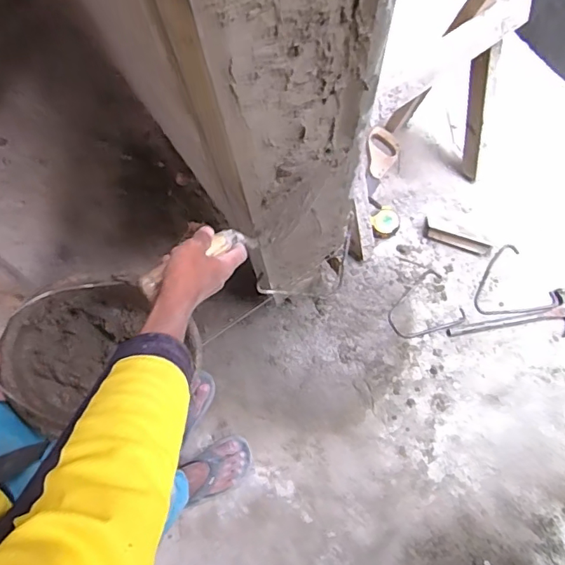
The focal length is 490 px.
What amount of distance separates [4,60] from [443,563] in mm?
1775

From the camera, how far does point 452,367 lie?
1.229m

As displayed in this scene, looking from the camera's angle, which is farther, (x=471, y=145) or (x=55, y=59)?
(x=55, y=59)

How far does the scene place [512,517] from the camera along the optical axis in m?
1.121

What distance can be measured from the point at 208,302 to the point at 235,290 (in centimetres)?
7.3

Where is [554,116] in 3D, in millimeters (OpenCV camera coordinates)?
(773, -472, 1396)

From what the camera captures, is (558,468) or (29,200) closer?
(558,468)

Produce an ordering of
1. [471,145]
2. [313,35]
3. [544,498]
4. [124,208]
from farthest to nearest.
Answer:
[124,208], [471,145], [544,498], [313,35]

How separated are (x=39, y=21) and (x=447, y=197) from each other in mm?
1265

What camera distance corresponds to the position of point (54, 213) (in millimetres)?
1411

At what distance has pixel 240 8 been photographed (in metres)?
0.347

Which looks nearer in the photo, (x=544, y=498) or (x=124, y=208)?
(x=544, y=498)

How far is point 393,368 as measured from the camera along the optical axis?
4.056 ft

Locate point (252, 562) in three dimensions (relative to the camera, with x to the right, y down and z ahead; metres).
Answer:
(-0.069, 0.645, 1.121)

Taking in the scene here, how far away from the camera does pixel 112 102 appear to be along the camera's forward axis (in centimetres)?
142.4

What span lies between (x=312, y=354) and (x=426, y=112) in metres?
0.749

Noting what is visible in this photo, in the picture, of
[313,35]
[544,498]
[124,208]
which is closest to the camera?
[313,35]

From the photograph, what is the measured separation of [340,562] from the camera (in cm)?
111.2

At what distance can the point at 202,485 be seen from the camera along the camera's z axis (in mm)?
1127

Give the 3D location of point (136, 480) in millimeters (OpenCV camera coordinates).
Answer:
(-101, 137, 337)

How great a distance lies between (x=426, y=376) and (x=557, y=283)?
16.94 inches

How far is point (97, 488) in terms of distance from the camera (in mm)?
326

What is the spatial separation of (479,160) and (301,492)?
3.179ft
